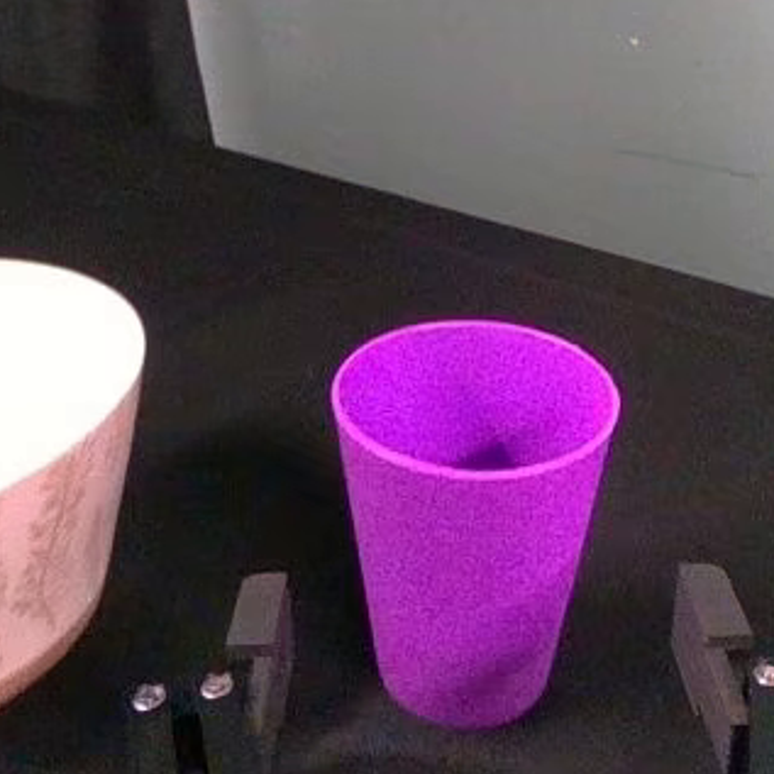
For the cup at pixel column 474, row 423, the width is 5 cm.
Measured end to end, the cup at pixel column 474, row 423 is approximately 10 cm.
